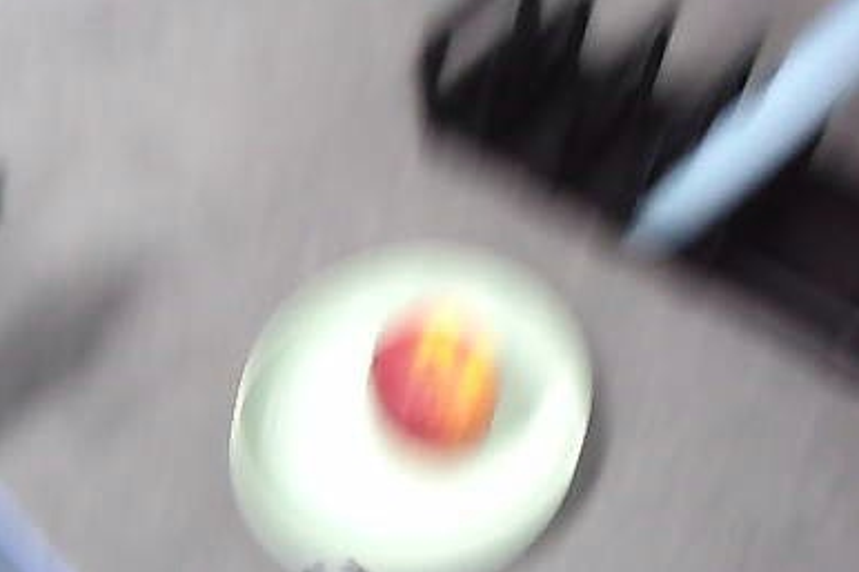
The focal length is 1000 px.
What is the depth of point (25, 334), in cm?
66.9
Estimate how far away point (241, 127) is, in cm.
75.0
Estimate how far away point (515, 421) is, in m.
0.575
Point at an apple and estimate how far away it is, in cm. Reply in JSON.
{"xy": [439, 372], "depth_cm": 51.8}
